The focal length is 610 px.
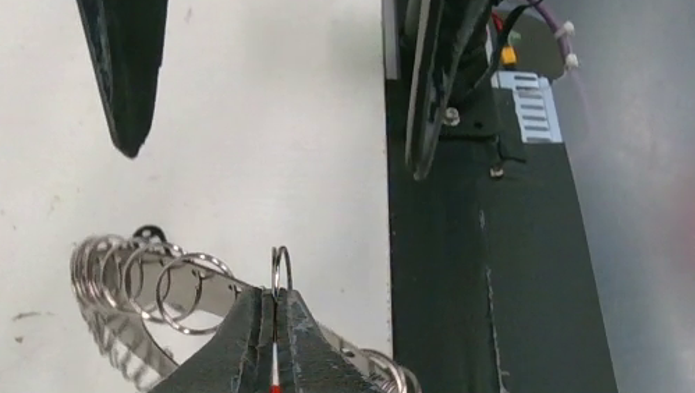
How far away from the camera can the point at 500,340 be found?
36.2cm

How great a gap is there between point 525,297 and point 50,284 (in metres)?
0.30

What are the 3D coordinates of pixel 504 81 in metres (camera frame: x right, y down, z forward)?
(0.118, -0.087, 0.481)

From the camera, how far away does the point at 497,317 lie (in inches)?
14.59

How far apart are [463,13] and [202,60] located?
38.4 centimetres

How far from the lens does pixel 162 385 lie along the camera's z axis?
3.27 inches

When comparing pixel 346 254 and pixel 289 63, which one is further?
pixel 289 63

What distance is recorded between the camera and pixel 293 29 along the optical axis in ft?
1.64

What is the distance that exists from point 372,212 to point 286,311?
11.26 inches

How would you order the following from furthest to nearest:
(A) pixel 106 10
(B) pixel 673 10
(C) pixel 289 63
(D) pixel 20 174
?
(B) pixel 673 10, (C) pixel 289 63, (D) pixel 20 174, (A) pixel 106 10

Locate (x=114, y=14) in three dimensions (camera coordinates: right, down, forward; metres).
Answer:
(-0.051, -0.039, 0.129)

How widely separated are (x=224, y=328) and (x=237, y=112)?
35.3 cm

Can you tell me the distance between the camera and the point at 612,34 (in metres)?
0.52

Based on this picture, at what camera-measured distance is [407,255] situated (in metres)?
0.39

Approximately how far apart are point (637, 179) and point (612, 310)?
10.7 cm

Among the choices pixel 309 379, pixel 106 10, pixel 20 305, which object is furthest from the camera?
pixel 20 305

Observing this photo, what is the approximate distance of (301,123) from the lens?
446 millimetres

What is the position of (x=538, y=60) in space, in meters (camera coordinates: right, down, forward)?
(0.147, -0.105, 0.496)

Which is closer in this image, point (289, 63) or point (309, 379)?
point (309, 379)

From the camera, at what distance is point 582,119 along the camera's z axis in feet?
1.53

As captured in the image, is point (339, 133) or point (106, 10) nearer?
point (106, 10)

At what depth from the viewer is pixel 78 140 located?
16.73 inches

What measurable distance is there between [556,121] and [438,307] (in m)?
0.18
